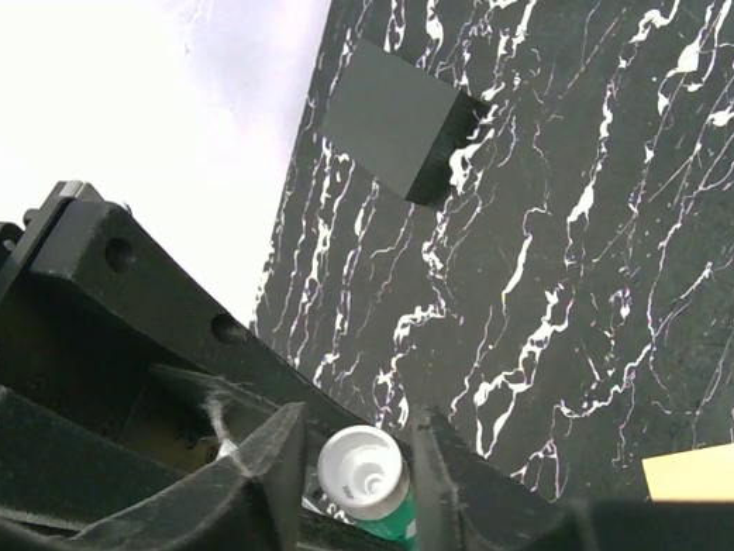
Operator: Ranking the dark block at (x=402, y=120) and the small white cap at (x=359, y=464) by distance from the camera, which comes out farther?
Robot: dark block
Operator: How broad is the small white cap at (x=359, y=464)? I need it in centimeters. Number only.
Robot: 2.1
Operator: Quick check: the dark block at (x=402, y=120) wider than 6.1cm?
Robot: yes
